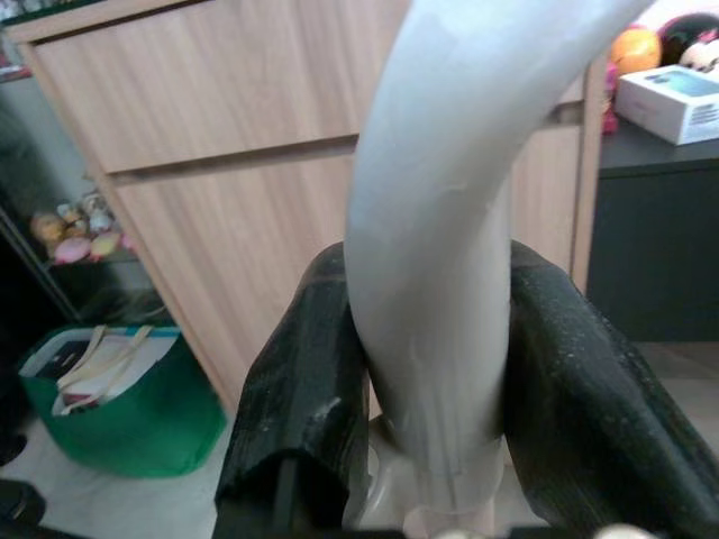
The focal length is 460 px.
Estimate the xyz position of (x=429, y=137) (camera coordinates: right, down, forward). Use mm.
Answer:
(10, -18, 64)

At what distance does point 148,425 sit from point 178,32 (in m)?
0.755

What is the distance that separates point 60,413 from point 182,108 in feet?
2.329

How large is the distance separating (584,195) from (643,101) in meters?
0.342

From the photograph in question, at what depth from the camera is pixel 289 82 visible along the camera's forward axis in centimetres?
46.1

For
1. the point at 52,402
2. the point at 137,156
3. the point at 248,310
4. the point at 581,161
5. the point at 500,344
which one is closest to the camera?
the point at 500,344

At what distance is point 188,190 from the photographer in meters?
0.566

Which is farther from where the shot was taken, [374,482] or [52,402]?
[52,402]

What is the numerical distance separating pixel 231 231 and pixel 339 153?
0.188 meters

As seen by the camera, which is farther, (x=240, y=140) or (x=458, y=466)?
(x=240, y=140)

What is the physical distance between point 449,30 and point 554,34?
1.3 centimetres

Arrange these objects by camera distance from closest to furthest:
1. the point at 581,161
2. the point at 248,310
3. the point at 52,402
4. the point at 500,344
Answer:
1. the point at 500,344
2. the point at 581,161
3. the point at 248,310
4. the point at 52,402

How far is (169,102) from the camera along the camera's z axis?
0.497 meters

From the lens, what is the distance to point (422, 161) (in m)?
0.065

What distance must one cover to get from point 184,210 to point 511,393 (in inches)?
22.83

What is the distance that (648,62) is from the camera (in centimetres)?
77.7

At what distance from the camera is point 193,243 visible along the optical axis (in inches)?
24.27

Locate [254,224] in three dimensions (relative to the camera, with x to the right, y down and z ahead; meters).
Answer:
(-0.133, -0.052, 0.579)

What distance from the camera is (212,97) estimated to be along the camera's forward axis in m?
0.485

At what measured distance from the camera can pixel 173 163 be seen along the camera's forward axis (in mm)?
552

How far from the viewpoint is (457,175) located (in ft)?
0.213

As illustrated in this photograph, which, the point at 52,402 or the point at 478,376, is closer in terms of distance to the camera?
the point at 478,376

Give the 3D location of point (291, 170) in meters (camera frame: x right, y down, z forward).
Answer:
(-0.078, -0.108, 0.522)
